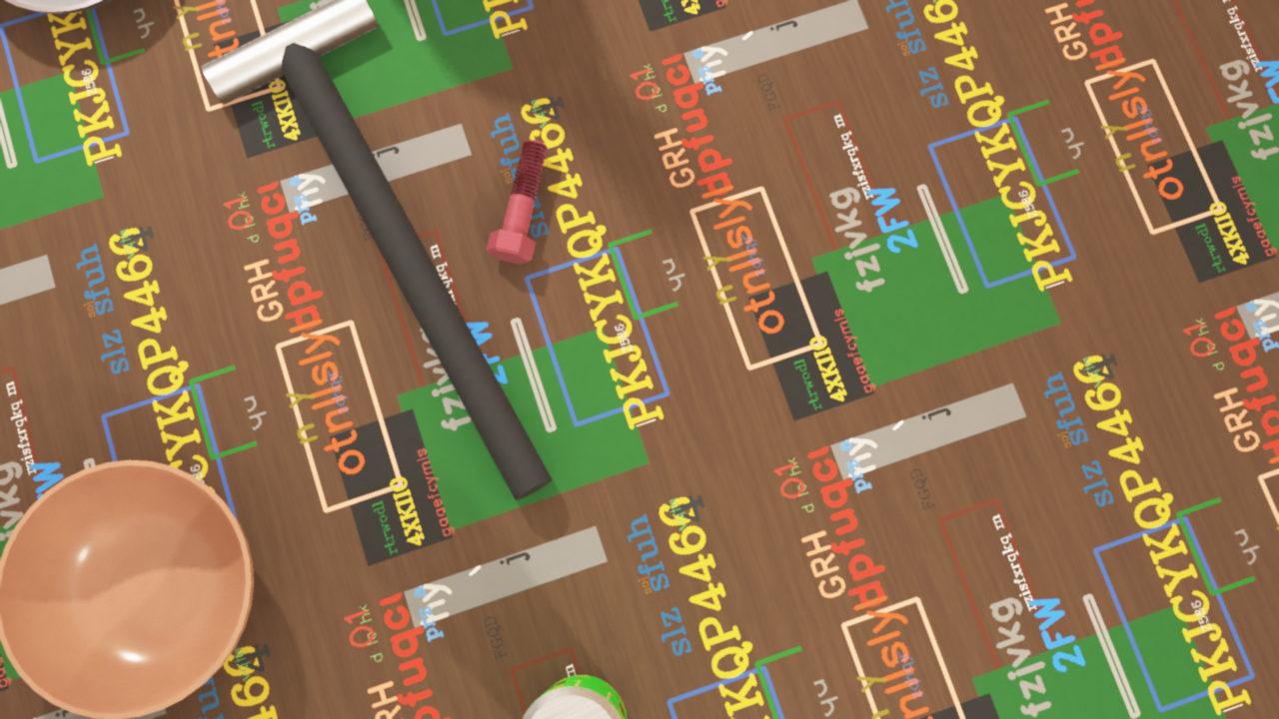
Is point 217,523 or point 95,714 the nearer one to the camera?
point 95,714

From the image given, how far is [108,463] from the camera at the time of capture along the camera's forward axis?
28.14 inches

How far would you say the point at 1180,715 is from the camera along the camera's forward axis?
2.441ft

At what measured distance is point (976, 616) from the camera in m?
0.754

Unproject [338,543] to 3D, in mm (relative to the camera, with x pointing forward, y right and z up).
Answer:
(760, -180, -110)

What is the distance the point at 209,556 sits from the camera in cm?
75.3

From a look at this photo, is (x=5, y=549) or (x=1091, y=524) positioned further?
(x=1091, y=524)

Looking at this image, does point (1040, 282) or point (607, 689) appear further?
point (1040, 282)

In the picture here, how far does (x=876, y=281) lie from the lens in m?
0.795

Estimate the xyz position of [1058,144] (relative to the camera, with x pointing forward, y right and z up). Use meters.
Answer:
(0.814, 0.269, 0.138)

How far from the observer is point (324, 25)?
799 millimetres

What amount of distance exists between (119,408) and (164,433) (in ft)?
0.106

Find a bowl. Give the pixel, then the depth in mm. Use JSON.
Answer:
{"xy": [124, 589], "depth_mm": 750}

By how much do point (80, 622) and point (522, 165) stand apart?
0.376 meters

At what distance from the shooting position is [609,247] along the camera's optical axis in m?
0.798

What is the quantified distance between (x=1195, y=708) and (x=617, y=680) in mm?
340

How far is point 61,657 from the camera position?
721mm

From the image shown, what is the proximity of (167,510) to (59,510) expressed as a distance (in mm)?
58
